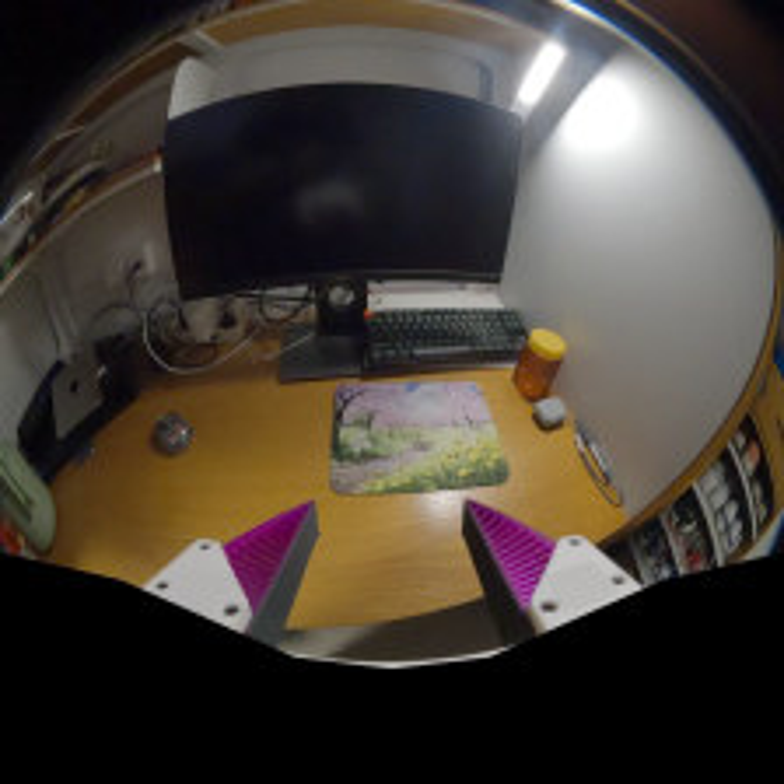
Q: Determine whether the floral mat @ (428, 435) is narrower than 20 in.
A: yes
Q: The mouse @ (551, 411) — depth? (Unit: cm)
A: 49.6 cm
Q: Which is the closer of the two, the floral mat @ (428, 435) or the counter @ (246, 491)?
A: the counter
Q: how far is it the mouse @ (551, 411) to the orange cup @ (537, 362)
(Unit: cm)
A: 9.2 cm
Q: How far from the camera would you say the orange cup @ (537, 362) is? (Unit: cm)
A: 51.1 cm
